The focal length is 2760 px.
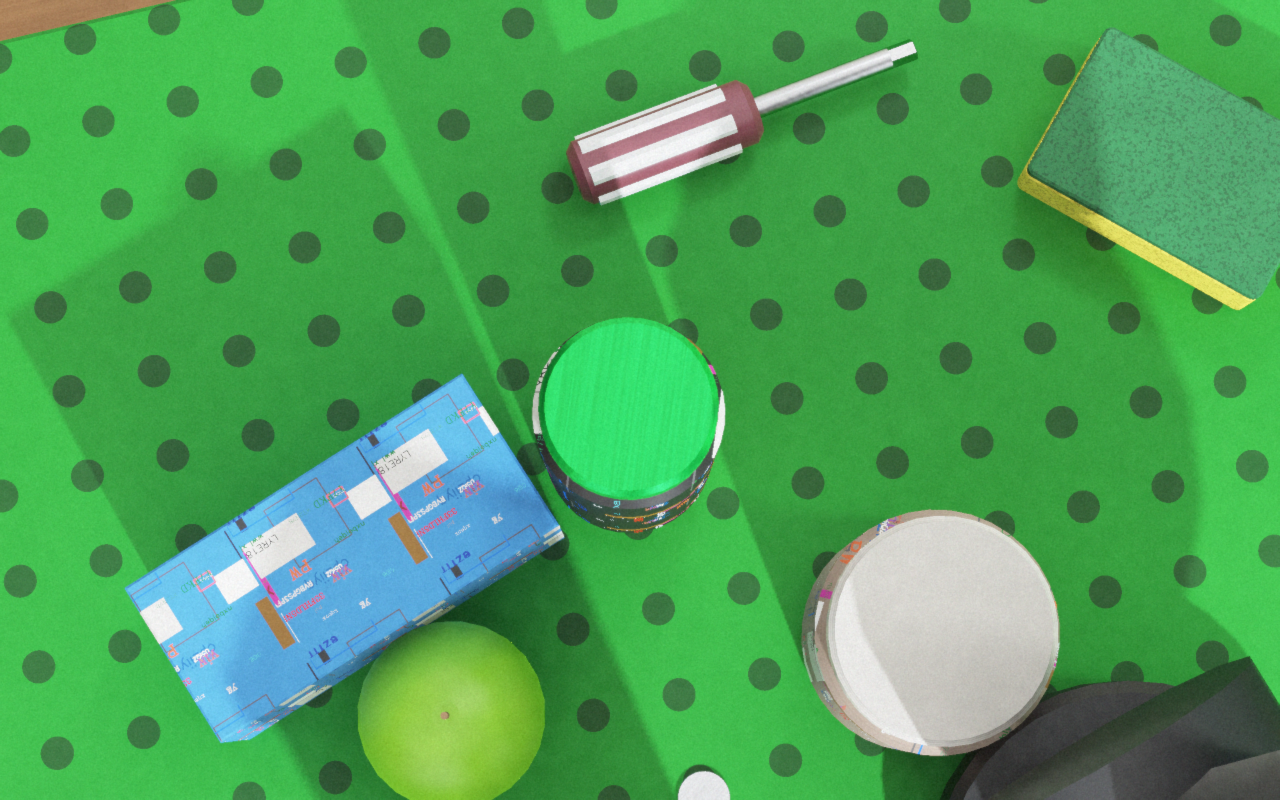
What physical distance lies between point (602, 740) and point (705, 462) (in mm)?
165

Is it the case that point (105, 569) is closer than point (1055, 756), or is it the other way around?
point (1055, 756)

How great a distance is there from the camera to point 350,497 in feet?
3.042

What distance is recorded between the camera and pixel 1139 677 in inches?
39.15

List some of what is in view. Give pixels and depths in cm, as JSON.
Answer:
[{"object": "sponge", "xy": [1166, 168], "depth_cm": 98.1}, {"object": "jar", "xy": [628, 423], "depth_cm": 84.9}]

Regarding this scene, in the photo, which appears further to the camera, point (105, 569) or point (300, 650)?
point (105, 569)

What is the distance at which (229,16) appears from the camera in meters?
1.019

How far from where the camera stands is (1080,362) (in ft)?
3.302

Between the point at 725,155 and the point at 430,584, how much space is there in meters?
0.195

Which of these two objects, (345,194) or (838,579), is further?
(345,194)

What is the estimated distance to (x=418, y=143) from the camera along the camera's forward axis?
39.93 inches

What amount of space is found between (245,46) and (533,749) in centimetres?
28.1

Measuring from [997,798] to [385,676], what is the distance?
0.702 feet

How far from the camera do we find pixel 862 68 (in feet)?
3.282

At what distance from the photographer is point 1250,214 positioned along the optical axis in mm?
980

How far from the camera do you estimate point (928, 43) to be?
101.9cm

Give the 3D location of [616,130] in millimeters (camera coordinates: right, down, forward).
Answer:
(-8, -97, 991)

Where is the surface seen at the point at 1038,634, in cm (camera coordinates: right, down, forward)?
(12.9, 7.6, 89.8)
